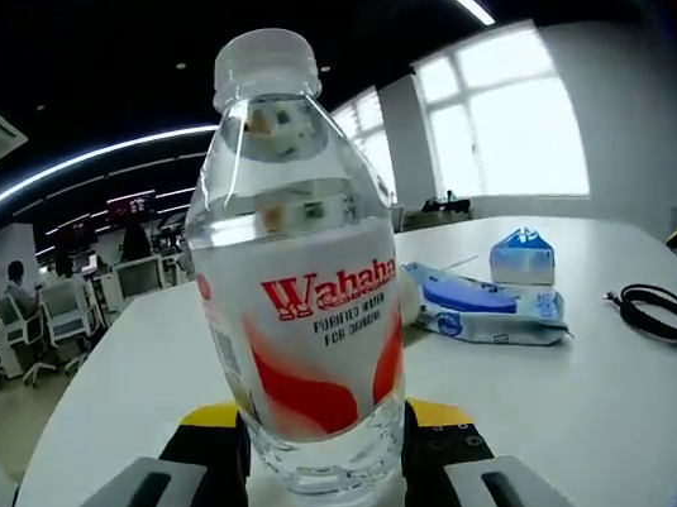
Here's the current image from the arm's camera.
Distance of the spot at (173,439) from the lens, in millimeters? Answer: 61
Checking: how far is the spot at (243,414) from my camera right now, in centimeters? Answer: 6.9
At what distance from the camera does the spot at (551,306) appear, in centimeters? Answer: 19.2
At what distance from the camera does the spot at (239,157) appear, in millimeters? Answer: 60
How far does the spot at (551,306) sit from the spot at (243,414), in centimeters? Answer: 26.3
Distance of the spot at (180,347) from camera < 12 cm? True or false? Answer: false
